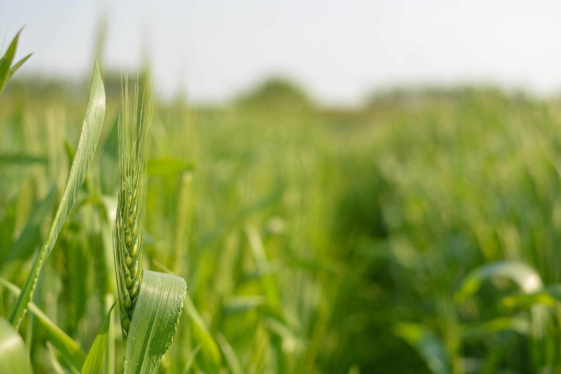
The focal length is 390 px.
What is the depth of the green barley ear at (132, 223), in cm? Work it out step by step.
Edge pixels: (144, 74), (124, 341)
Real size ~ 17.8 cm
Size in pixels = sqrt((144 - 124)**2 + (341 - 74)**2) = 268 px
Depth = focal length * real size / size in pixels = 390 * 17.8 / 268 = 25.9 cm
